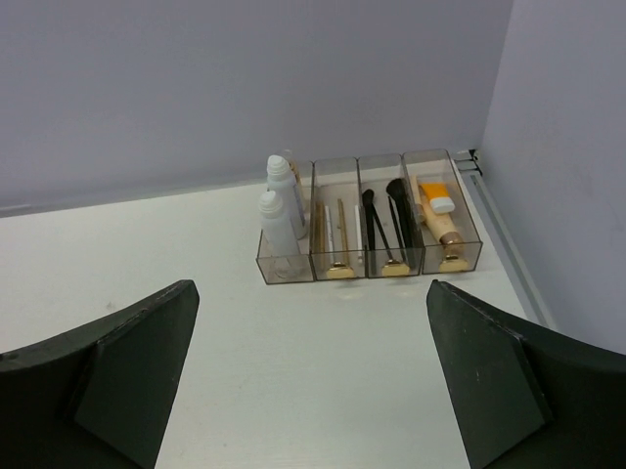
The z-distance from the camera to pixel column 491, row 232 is sixty-three centimetres.
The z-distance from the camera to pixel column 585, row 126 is forty-four centimetres.
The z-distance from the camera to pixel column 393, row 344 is fifty-one centimetres.
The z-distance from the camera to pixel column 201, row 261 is sixty-five centimetres.
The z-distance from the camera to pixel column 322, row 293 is fifty-eight centimetres.
